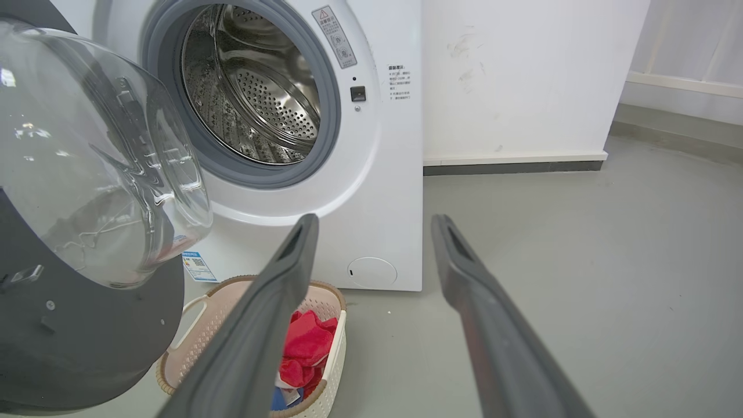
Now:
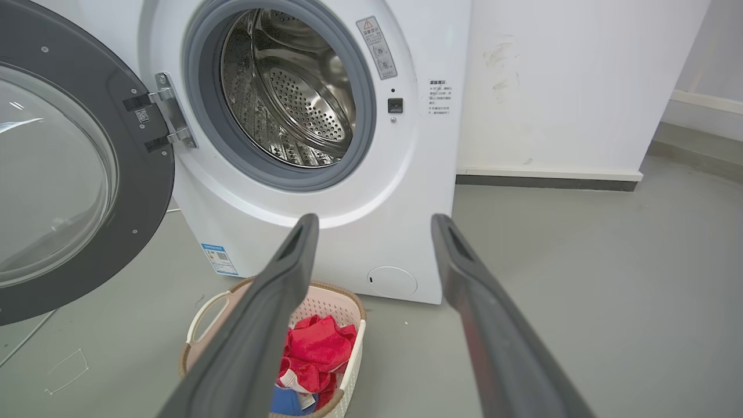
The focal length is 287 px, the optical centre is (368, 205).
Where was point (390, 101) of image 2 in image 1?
[352, 89]
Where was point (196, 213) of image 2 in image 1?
hidden
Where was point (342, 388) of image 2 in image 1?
[325, 378]
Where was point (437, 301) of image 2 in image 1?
[418, 288]
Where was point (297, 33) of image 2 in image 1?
[261, 33]
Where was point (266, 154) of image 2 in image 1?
[236, 155]
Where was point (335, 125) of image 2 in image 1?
[307, 123]
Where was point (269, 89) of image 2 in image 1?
[236, 90]
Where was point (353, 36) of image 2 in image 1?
[310, 26]
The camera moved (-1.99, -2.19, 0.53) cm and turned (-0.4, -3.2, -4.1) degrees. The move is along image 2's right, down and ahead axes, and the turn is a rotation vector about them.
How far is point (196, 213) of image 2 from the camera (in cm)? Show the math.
Match in image 1: hidden, so can't triangulate
Depth ≈ 66.0 cm
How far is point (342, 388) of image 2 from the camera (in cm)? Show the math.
Match in image 1: (325, 378)
Lens distortion: small
Without the rotation = (325, 378) rotated by (0.4, 3.2, 4.1) degrees = (329, 371)
Parallax in y = 371 - 388 = -17 px
Pixels from centre = 371 - 205 = 166 px
Depth = (focal length * move down - pixels from centre * move ahead) / parallax = (287 * (-2.19) - 166 * 0.53) / (-17) = (-628.53 - 87.98) / (-17) = -716.51 / (-17) = 42.1 cm
